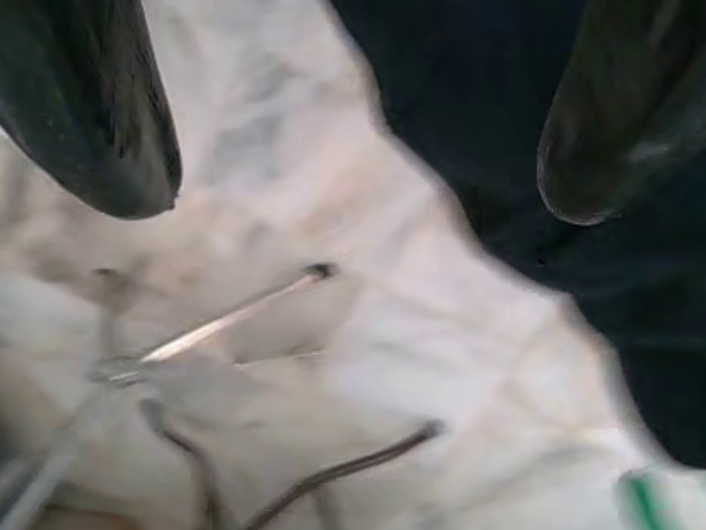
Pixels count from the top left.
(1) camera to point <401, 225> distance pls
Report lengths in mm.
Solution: About 1036 millimeters.
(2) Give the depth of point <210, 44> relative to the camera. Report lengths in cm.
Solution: About 98.9 centimeters.
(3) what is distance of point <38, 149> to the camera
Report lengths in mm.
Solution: About 69 millimeters.
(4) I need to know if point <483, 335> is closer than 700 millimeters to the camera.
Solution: Nope.
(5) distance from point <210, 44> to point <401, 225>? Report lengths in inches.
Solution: About 15.6 inches.
